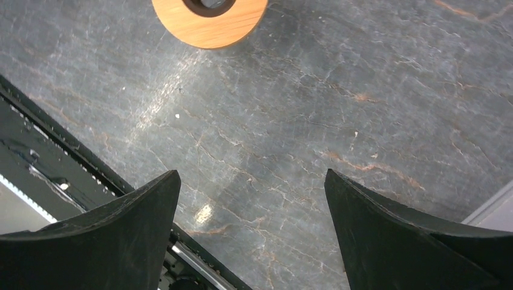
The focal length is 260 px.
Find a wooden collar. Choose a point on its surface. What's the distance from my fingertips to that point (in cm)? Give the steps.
Where the fingertips would meet: pixel (251, 176), depth: about 14.9 cm
Wooden collar: pixel (210, 28), depth: about 26.1 cm
Forward = object depth - fingertip depth = 26.1 - 14.9 = 11.2 cm
Right of the fingertips: about -4.3 cm
Down from the fingertips: about -13.5 cm
Total distance = sqrt(forward^2 + right^2 + down^2) = sqrt(11.2^2 + (-4.3)^2 + (-13.5)^2) = 18.1 cm
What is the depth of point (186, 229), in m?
0.46
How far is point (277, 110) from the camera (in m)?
0.41
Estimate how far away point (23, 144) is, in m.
0.45
